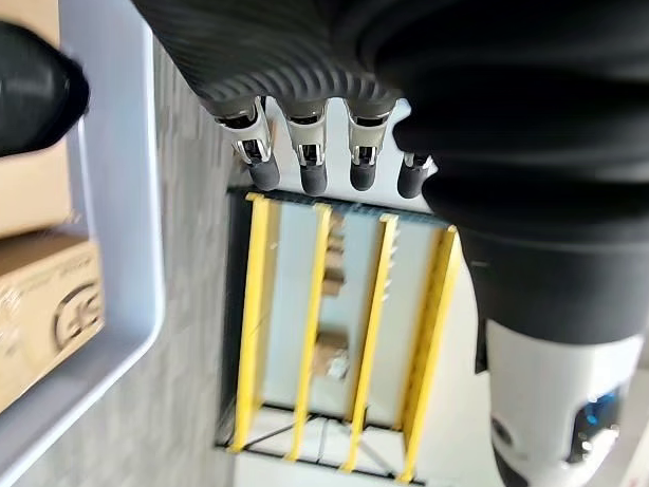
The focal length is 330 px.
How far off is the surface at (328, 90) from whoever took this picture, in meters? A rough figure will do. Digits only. 0.09
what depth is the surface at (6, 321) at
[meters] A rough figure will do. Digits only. 0.31
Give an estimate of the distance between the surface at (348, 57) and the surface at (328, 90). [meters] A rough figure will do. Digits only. 0.02
